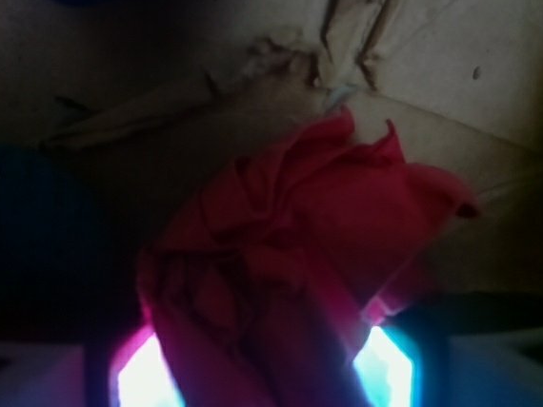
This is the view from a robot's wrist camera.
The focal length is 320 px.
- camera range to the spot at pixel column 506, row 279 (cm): 9.9
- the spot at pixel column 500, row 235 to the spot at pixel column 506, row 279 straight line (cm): 2.0
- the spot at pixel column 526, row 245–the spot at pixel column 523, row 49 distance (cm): 5.8
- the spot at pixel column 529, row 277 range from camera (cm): 10.1
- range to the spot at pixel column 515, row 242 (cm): 9.3
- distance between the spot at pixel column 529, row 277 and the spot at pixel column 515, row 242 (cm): 1.9
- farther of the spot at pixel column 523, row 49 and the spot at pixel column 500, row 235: spot at pixel column 500, row 235
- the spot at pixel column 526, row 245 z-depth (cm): 9.4
